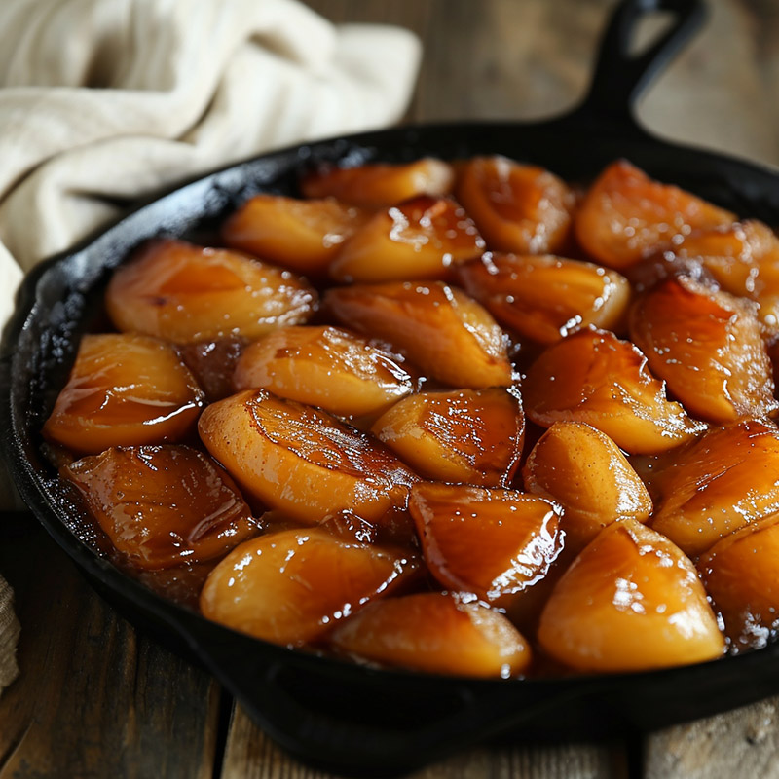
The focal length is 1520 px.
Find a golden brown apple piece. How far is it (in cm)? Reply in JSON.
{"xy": [300, 584], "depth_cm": 42.5}
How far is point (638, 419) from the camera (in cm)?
47.5
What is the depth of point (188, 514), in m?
0.450
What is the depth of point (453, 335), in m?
0.504
